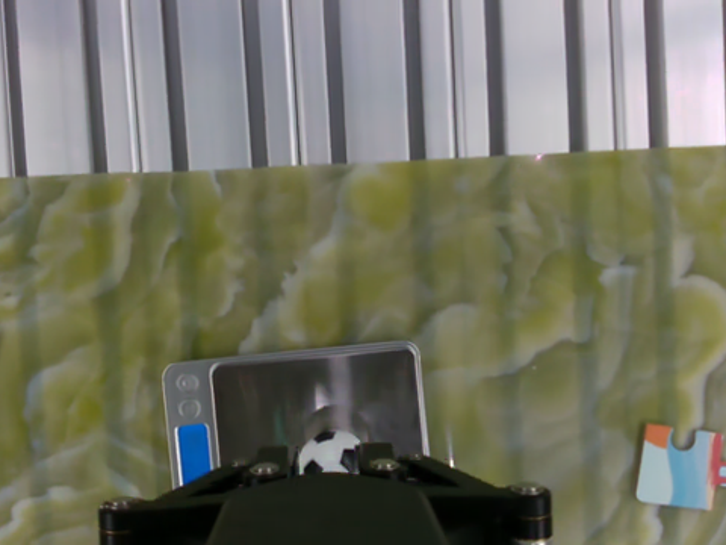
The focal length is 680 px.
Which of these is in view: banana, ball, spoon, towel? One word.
Ball

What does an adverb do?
An adverb modifies a verb, an adjective or another adverb.

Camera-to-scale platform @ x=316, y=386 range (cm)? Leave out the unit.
33.3

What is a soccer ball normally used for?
It is kicked around in games of soccer.

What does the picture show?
A robot gripper is over a small black and white ball on a silver device with a blue panel, on a green marbled surface with a colorful puzzle-like piece to the right.

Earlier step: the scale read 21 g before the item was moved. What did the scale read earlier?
21 g

